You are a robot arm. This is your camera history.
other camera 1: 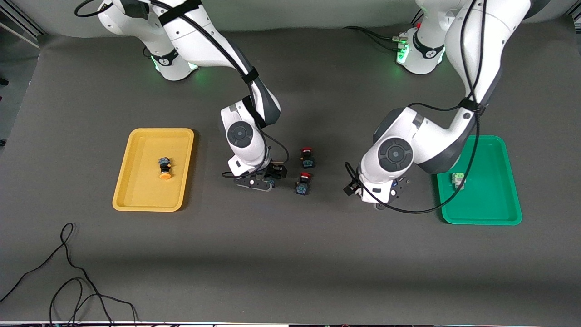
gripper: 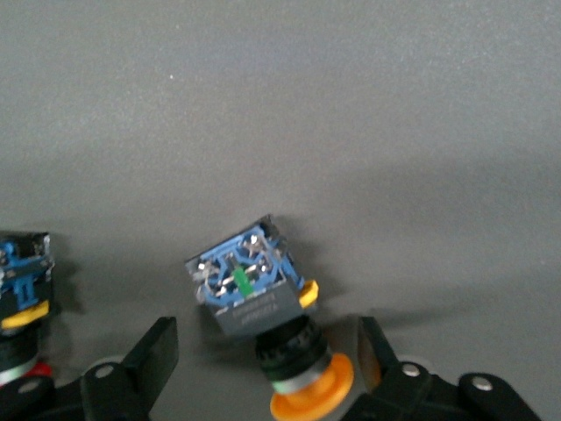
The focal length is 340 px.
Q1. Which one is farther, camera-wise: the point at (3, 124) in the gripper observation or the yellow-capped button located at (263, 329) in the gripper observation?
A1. Comparing how far the point at (3, 124) in the gripper observation and the yellow-capped button located at (263, 329) in the gripper observation are from the camera, the farther is the point at (3, 124) in the gripper observation.

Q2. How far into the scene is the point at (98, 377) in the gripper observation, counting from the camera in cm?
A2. By my estimate, the point at (98, 377) in the gripper observation is 10.4 cm from the camera.

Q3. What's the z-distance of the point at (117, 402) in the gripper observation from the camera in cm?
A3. Along the camera's viewing axis, the point at (117, 402) in the gripper observation is 8.7 cm out.

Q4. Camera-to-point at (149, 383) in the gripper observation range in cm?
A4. From the lens, the point at (149, 383) in the gripper observation is about 12.3 cm away.

